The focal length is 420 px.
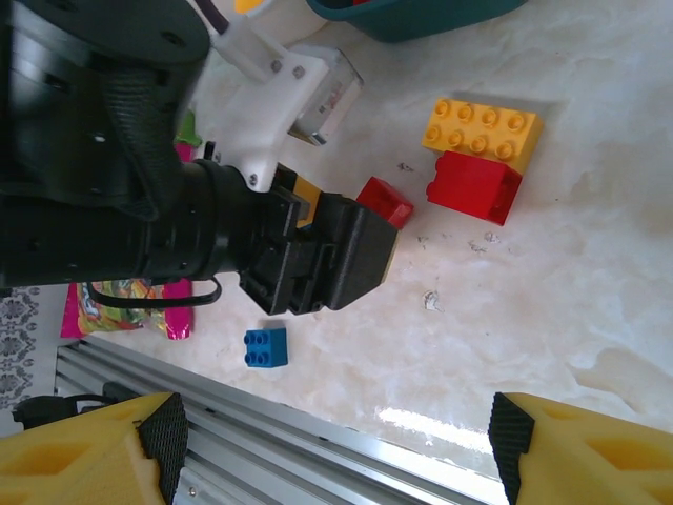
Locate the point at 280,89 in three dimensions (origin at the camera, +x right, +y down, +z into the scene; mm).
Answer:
(-27, -79, 194)

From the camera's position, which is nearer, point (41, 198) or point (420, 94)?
point (41, 198)

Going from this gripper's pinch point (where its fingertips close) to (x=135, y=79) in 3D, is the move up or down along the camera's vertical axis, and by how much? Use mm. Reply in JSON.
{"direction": "up", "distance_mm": 83}

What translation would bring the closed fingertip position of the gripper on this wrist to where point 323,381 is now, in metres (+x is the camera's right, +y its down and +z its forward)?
(-0.011, 0.064, 0.237)

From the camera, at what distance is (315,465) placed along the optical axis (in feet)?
1.09

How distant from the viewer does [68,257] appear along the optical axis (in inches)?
6.01

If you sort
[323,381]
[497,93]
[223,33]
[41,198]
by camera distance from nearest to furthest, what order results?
[41,198] → [223,33] → [497,93] → [323,381]

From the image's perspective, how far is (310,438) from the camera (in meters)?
0.34

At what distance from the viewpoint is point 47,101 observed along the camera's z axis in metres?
0.11

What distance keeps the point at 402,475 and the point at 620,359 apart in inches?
6.25

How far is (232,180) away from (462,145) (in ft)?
0.46

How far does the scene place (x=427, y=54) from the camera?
29.0 centimetres

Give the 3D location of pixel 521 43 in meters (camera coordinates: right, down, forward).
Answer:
(0.112, -0.130, 0.249)

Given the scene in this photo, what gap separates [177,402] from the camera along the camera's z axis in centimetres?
8.9

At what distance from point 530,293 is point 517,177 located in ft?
0.22

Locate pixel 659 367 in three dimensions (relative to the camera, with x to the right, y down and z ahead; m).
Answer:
(0.156, 0.054, 0.198)

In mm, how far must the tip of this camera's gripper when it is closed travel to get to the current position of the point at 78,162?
105

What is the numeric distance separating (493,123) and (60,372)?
78.0 centimetres

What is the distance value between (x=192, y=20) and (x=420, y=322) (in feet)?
0.71

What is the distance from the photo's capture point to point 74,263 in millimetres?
155

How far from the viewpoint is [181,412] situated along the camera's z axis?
0.09 m

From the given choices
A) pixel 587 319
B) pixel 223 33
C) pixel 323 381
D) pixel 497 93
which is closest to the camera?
pixel 223 33

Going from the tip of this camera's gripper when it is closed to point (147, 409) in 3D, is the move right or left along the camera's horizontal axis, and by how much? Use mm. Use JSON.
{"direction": "left", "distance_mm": 37}

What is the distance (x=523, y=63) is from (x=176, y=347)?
1.414 ft

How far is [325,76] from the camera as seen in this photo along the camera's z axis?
0.636 feet

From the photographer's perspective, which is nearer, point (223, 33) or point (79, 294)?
point (223, 33)

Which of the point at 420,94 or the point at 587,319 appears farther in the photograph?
the point at 420,94
